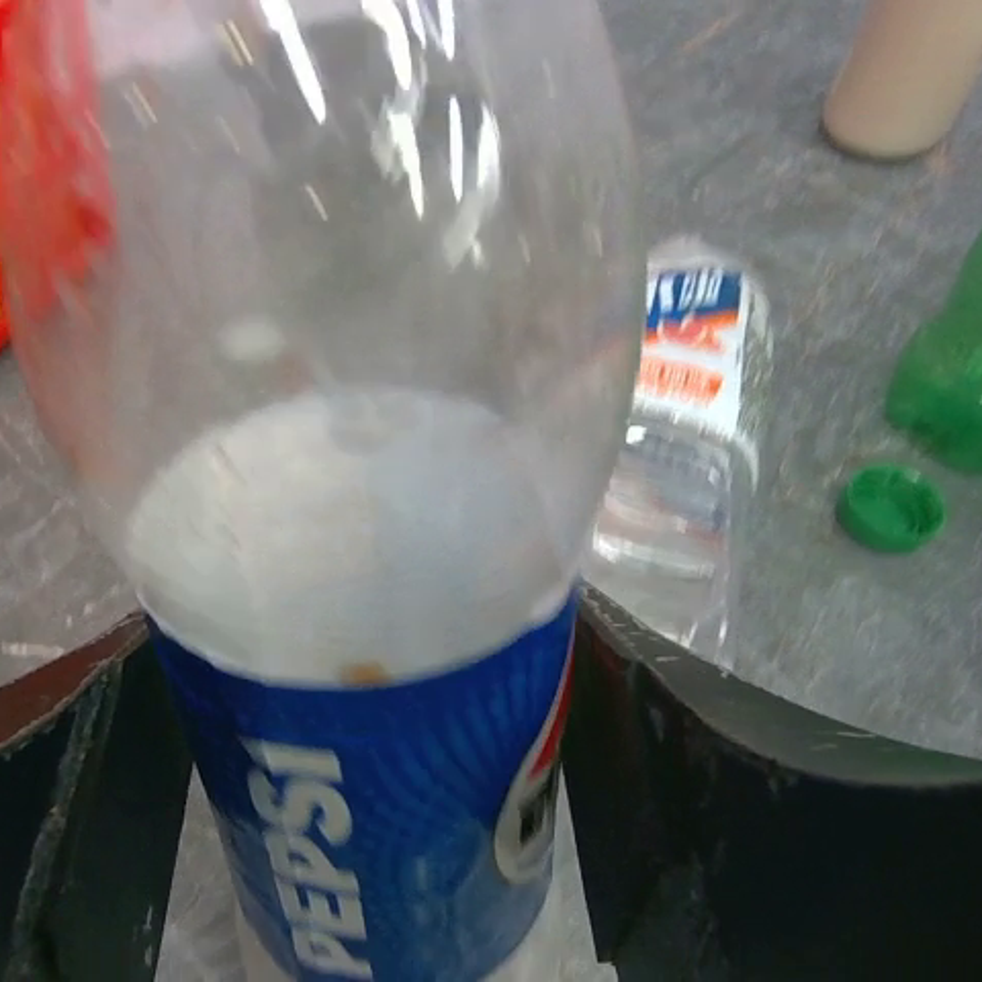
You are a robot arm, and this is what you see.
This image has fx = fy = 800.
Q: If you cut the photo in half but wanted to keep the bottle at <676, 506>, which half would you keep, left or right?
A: Right
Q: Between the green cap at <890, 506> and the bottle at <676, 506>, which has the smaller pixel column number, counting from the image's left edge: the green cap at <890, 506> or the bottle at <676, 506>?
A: The bottle
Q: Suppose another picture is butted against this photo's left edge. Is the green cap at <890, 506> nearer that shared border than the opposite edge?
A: No
